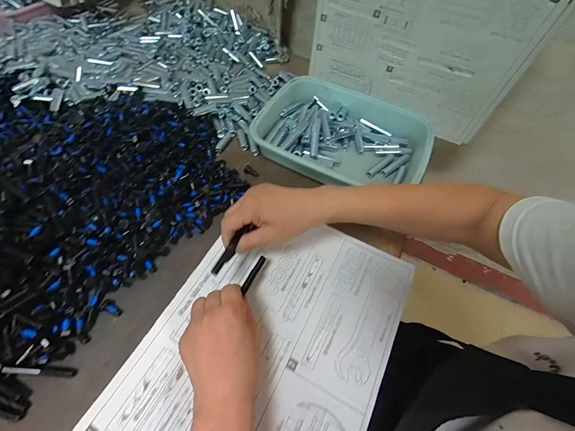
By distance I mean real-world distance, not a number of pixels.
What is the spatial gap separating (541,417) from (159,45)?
2.958ft

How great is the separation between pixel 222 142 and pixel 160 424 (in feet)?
1.483

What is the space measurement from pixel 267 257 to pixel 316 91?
0.401m

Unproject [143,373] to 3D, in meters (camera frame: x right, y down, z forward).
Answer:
(-0.168, 0.185, 0.323)

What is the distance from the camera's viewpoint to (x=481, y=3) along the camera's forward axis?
0.426m

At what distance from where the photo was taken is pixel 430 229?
0.345 metres

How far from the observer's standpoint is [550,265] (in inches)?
9.25

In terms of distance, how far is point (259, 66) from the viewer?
2.318 feet

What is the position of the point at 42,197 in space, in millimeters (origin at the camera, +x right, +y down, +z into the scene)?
(-354, -26, 400)

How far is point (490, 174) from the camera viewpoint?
0.850 m

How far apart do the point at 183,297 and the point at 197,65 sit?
0.554m

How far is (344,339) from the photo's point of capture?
35.6cm

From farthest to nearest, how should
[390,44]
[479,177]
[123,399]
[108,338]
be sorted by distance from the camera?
[479,177]
[390,44]
[108,338]
[123,399]

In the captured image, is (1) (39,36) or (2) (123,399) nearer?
(2) (123,399)

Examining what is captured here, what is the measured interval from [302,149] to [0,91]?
2.049ft

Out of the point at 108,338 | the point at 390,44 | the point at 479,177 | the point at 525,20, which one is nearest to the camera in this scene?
the point at 108,338

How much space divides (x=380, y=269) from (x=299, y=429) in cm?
22.2

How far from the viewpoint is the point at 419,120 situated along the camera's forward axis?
563 mm

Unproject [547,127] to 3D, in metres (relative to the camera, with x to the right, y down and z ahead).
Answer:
(0.627, -0.211, 0.668)

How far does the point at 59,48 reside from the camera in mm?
653

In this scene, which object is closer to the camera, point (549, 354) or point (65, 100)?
point (549, 354)

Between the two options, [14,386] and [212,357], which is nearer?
[212,357]

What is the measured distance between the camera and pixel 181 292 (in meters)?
0.375
